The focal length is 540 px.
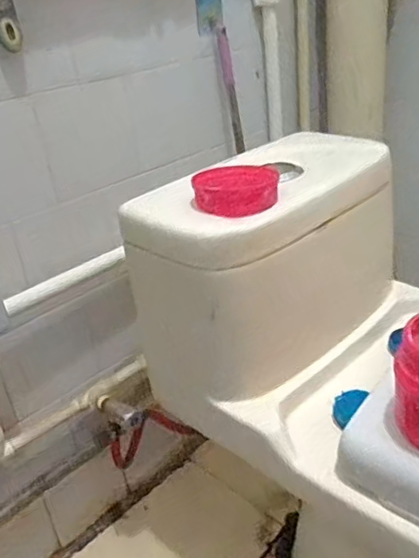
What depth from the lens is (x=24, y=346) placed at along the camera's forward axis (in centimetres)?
80.1

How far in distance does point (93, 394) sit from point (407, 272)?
80.5 centimetres

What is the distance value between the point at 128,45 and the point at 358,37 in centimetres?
45.3

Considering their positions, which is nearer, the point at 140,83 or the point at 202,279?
the point at 202,279

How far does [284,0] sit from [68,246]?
0.63 meters

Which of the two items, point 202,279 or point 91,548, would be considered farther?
point 91,548

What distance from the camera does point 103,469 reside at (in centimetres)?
97.7

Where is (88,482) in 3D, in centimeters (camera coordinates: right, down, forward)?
(-21.3, 36.0, 95.8)

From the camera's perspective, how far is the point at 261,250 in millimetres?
572

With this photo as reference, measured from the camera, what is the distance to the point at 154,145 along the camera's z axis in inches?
34.23

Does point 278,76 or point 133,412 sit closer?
point 133,412

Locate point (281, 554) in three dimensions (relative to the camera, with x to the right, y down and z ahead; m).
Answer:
(0.120, 0.457, 0.892)

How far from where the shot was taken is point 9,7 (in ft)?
2.12

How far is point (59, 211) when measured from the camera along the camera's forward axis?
0.77 m

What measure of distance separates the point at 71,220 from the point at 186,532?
23.02 inches

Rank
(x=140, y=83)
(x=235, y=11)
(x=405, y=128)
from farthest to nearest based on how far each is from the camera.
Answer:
1. (x=405, y=128)
2. (x=235, y=11)
3. (x=140, y=83)

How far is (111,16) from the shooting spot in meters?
0.75

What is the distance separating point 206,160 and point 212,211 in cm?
40.7

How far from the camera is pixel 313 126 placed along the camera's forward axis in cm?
114.7

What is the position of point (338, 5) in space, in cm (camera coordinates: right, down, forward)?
(23.8, -50.5, 98.5)

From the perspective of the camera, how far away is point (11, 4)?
0.65 metres

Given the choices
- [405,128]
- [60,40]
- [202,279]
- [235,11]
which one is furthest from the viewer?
[405,128]

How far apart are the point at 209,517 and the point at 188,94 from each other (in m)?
0.74
